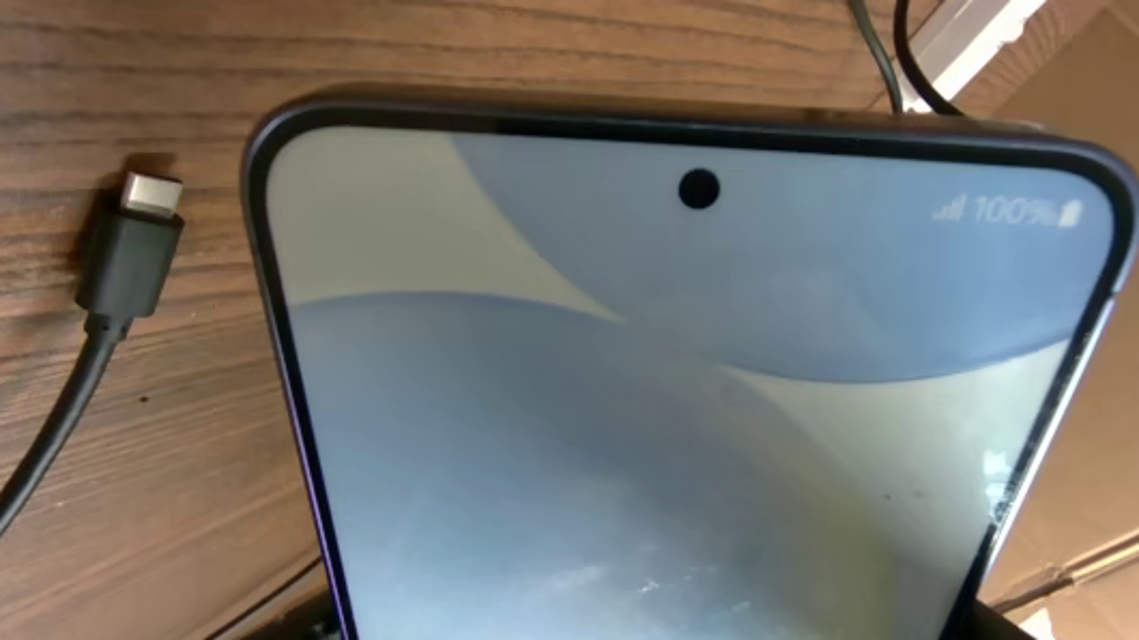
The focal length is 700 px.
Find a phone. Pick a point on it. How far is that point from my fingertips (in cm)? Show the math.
Where the fingertips would meet: at (620, 634), depth: about 9.5 cm
Phone: at (684, 346), depth: about 6.6 cm
Ahead = object depth - fingertip depth = 6.6 - 9.5 = -2.9 cm
Right of the fingertips: about 0.6 cm
Down from the fingertips: about -3.8 cm
Distance = sqrt(ahead^2 + right^2 + down^2) = sqrt((-2.9)^2 + 0.6^2 + (-3.8)^2) = 4.8 cm
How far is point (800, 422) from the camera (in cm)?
7.0
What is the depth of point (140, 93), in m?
0.107
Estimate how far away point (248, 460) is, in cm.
23.1
